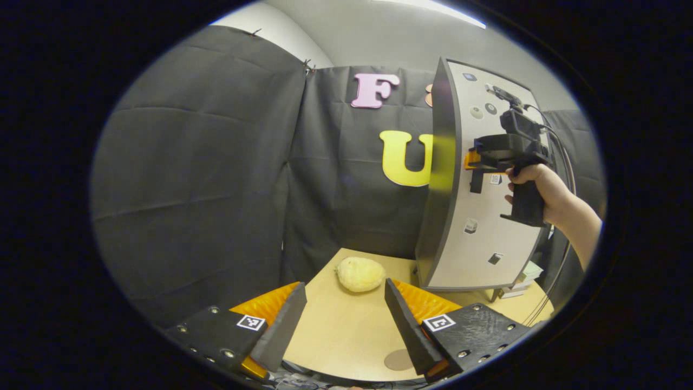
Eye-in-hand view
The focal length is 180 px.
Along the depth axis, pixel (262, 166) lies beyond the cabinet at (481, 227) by 0.456 m.
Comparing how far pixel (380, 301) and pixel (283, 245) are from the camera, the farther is pixel (283, 245).
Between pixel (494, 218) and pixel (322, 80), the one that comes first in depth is pixel (494, 218).
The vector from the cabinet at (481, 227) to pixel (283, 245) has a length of 1.060 m.
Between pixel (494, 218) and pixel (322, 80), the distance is 1.345 m.
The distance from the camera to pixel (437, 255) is 0.428 m.
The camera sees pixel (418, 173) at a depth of 0.860 m.
